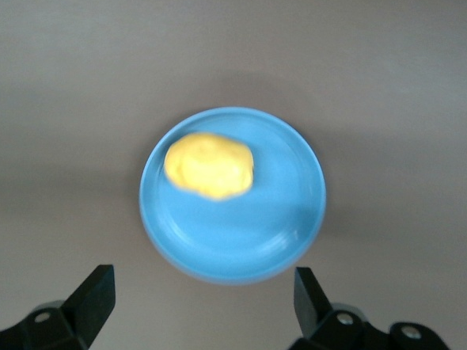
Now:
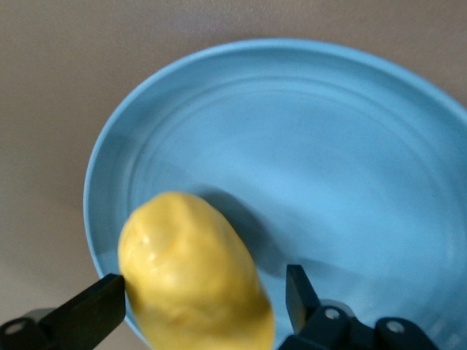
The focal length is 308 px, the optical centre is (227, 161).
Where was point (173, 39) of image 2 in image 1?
[163, 120]
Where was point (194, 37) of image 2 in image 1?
[172, 117]
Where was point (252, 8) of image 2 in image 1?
[195, 101]
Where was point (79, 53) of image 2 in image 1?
[113, 137]
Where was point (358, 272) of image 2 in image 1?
[269, 196]
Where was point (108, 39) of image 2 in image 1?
[129, 127]
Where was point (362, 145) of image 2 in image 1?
[252, 142]
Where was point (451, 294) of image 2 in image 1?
[303, 189]
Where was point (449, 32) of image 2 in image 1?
[266, 97]
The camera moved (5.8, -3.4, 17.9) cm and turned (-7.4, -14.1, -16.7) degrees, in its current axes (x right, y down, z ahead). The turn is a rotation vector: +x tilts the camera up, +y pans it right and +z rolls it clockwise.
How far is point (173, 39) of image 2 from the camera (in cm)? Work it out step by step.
Match in image 1: (163, 120)
Lens distortion: small
Corrected for the turn = (163, 120) rotated by (7.4, 14.1, 16.7) degrees = (258, 74)
Shift in x = 258 - 173 = 85 px
Pixels from centre = 258 - 227 = 31 px
Depth = (focal length × move right - pixels from centre × move ahead) / shift = (308 × 5.8 - 31 × 17.9) / 85 = (1786.4 - 554.9) / 85 = 1231.5 / 85 = 14.5 cm
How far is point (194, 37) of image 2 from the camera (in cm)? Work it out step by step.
Match in image 1: (172, 117)
Lens distortion: small
Corrected for the turn = (172, 117) rotated by (7.4, 14.1, 16.7) degrees = (268, 73)
Shift in x = 268 - 194 = 74 px
Pixels from centre = 268 - 227 = 41 px
Depth = (focal length × move right - pixels from centre × move ahead) / shift = (308 × 5.8 - 41 × 17.9) / 74 = (1786.4 - 733.9) / 74 = 1052.5 / 74 = 14.2 cm
